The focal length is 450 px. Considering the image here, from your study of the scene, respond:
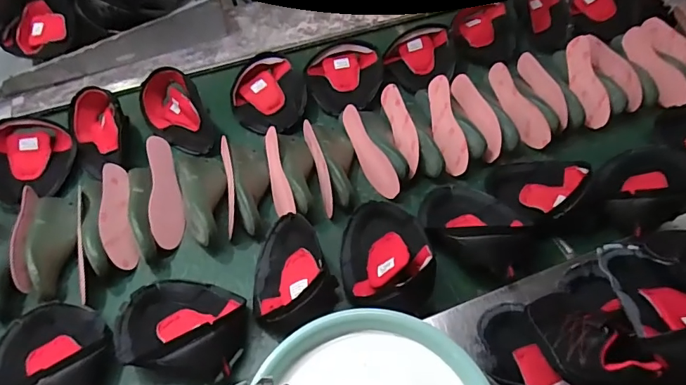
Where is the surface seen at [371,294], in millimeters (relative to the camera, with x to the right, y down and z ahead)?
(46, 165, 734)

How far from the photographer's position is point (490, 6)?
3.770 feet

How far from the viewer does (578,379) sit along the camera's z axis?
541mm

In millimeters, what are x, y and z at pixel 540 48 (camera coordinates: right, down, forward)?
(481, -351, 1100)

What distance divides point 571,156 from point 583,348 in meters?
0.511

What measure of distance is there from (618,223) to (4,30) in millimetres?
1440

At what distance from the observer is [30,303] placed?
78.6 centimetres

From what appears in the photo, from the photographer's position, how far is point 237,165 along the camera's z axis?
0.867 m

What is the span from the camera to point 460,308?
2.392ft

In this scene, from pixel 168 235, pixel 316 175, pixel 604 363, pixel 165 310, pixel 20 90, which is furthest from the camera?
pixel 20 90

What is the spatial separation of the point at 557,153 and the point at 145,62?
99.1 cm

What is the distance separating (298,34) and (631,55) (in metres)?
0.793

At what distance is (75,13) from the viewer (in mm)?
1054

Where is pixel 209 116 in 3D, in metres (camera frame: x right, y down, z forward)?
(-0.293, -0.168, 0.991)

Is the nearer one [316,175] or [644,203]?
[644,203]

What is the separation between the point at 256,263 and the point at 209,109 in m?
0.388

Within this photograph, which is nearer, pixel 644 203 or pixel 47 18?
pixel 644 203

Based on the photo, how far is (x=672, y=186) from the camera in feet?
2.575

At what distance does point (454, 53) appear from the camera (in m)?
1.056

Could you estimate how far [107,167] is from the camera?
87.5 cm

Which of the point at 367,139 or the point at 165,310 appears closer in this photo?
the point at 165,310

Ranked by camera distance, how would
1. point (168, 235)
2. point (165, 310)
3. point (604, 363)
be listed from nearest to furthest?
point (604, 363)
point (165, 310)
point (168, 235)

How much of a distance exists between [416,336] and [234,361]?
0.306 metres
